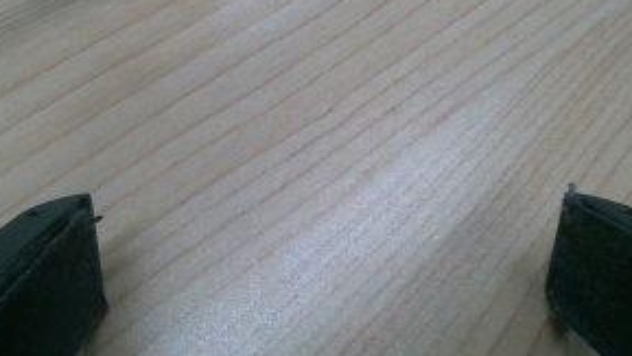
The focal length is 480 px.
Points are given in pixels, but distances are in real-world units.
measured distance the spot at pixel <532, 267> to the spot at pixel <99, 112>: 10.5 cm
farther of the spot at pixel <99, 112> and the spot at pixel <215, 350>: the spot at pixel <99, 112>
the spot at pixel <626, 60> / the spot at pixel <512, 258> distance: 7.0 cm
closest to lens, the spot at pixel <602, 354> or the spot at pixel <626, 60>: the spot at pixel <602, 354>
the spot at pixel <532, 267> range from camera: 10.2 cm
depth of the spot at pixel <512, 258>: 10.3 cm
